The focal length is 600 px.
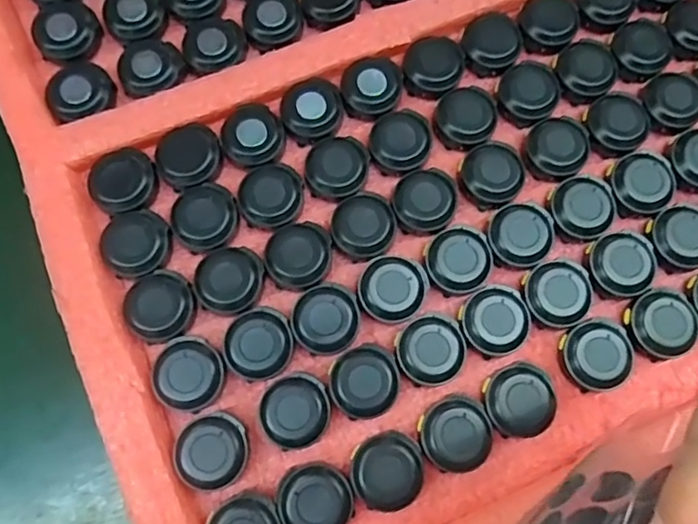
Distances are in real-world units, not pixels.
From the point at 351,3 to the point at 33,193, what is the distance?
0.570 ft

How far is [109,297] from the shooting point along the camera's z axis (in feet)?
0.84

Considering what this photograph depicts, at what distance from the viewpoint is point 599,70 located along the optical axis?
28.6 cm

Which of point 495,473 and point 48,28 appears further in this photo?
point 48,28

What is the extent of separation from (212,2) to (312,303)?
15.9 centimetres

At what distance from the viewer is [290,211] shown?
0.890 feet

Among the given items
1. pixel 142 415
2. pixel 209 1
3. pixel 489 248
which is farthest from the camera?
pixel 209 1

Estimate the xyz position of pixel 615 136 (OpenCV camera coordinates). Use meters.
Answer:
(0.125, -0.059, 0.278)

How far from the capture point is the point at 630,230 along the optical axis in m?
0.27

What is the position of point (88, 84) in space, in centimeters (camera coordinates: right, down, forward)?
(-12.1, -8.2, 27.8)

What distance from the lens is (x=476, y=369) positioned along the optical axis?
0.26m

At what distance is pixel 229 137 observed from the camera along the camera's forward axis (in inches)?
10.88

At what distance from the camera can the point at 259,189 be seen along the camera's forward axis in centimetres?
26.8

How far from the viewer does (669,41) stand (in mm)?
297

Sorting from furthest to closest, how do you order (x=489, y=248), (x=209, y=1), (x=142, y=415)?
1. (x=209, y=1)
2. (x=489, y=248)
3. (x=142, y=415)

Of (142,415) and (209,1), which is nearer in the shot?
(142,415)

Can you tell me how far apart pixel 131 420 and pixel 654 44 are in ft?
0.96

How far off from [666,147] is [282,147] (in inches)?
7.23

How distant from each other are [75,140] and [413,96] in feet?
0.52

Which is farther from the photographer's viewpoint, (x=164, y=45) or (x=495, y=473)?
(x=164, y=45)

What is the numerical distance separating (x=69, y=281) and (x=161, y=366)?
5.4cm

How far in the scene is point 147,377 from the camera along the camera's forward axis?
0.814 ft

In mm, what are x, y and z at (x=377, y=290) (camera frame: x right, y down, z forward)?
(12, 12, 257)
